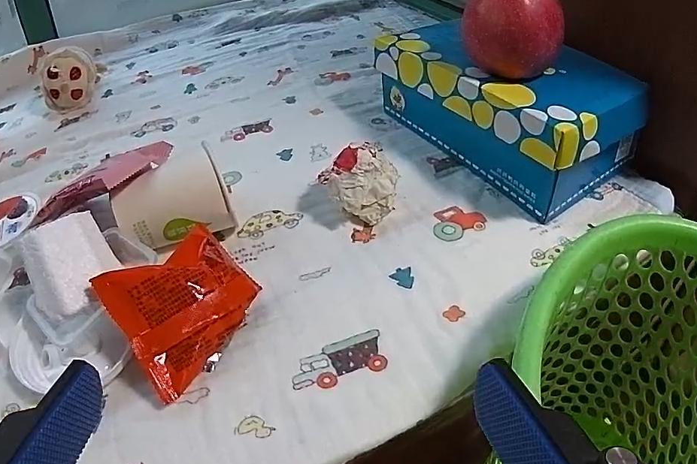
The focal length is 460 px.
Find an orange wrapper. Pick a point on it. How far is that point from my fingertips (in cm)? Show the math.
Where the fingertips would meet: at (287, 362), depth ~ 12.9 cm
Orange wrapper: at (178, 311), depth ~ 26.3 cm
Ahead = object depth - fingertip depth = 26.3 - 12.9 = 13.4 cm
Right of the fingertips ~ -6.3 cm
Down from the fingertips ~ 0.8 cm
Total distance = sqrt(ahead**2 + right**2 + down**2) = sqrt(13.4**2 + (-6.3)**2 + 0.8**2) = 14.8 cm
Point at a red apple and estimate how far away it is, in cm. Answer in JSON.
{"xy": [512, 26], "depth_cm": 28.4}
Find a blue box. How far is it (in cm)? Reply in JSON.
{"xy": [546, 138], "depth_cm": 27.3}
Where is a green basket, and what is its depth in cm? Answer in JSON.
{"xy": [659, 332], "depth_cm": 27.4}
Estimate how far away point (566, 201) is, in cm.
31.8
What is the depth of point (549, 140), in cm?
27.1
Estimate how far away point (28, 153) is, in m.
0.505
